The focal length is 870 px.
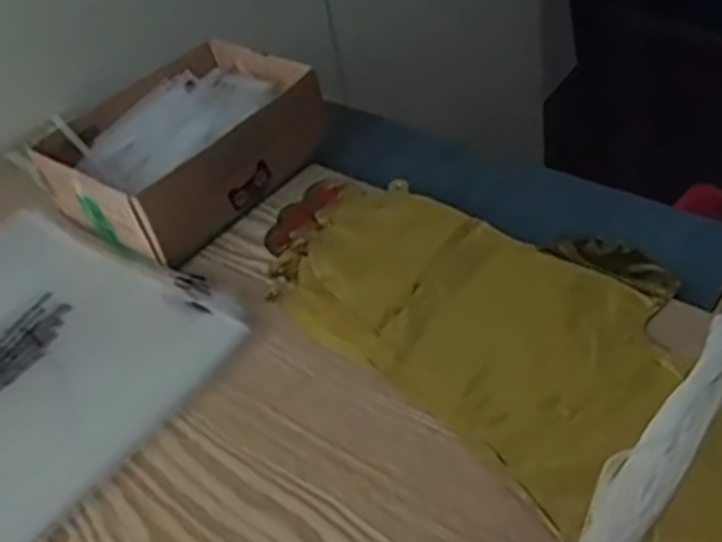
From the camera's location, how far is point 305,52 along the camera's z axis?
3.442ft

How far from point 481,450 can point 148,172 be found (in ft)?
1.052

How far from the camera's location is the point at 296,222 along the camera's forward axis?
65.6cm

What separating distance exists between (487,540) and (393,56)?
1.162 meters

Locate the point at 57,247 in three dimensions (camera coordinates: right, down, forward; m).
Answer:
(-0.217, -0.018, 0.658)

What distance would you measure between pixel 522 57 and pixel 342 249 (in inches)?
37.08

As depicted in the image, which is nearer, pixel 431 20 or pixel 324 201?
pixel 324 201

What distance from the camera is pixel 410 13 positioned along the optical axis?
1444 mm

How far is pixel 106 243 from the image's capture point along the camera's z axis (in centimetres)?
65.4

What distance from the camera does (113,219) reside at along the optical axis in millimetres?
630

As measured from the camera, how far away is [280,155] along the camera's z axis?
685 millimetres

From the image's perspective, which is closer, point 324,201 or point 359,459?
point 359,459

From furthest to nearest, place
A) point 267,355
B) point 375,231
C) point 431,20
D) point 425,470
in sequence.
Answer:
point 431,20 → point 375,231 → point 267,355 → point 425,470

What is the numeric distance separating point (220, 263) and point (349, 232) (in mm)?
95

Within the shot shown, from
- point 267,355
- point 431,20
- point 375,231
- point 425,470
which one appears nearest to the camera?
point 425,470

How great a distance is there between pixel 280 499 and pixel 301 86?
337 mm

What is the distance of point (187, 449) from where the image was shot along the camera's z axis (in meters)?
0.524

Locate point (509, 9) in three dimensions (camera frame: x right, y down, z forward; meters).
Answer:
(0.245, -0.431, 1.400)

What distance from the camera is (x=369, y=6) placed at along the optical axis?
1446 mm

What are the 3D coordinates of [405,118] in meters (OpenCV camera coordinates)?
(0.081, -0.273, 1.551)

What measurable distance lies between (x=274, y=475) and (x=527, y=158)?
1.164m

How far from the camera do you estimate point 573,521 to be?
1.454 ft

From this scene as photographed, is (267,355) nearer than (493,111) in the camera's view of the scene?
Yes
